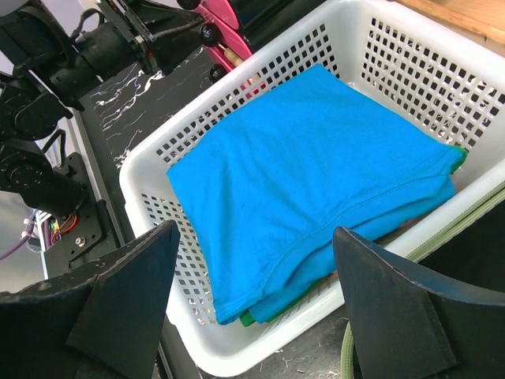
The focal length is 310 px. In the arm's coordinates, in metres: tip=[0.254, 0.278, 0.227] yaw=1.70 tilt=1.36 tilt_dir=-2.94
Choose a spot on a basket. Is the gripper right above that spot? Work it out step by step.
Basket: at (434, 76)
Going straight down, the gripper lands at: (302, 282)
Offset right in the picture ≈ 0.147 m
Offset up in the picture ≈ 0.190 m
Picture right, in the arm's axes = (cos(yaw), sin(yaw)) = (cos(1.70), sin(1.70)) = (-0.129, 0.992)
Picture up, in the arm's axes = (-sin(yaw), cos(yaw)) = (-0.992, -0.129)
Move = offset right × picture right + offset up × picture up = 0.147 × (-0.129, 0.992) + 0.190 × (-0.992, -0.129) = (-0.207, 0.121) m
Goal = tip + move = (0.254, 0.278) + (-0.207, 0.121) = (0.047, 0.399) m
Distance to move = √((-0.207)² + 0.121²) = 0.240 m
Lined up (within 0.02 m)? 0.240 ≥ 0.02, so no
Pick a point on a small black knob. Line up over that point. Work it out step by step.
Small black knob: at (211, 35)
Going straight down, the gripper lands at: (302, 282)
Offset right in the picture ≈ -0.092 m
Offset up in the picture ≈ 0.323 m
Picture right, in the arm's axes = (cos(yaw), sin(yaw)) = (cos(1.70), sin(1.70)) = (-0.129, 0.992)
Picture up, in the arm's axes = (-sin(yaw), cos(yaw)) = (-0.992, -0.129)
Move = offset right × picture right + offset up × picture up = -0.092 × (-0.129, 0.992) + 0.323 × (-0.992, -0.129) = (-0.309, -0.133) m
Goal = tip + move = (0.254, 0.278) + (-0.309, -0.133) = (-0.055, 0.145) m
Distance to move = √((-0.309)² + (-0.133)²) = 0.336 m
Lined up before the move (within 0.02 m)? 0.336 ≥ 0.02, so no
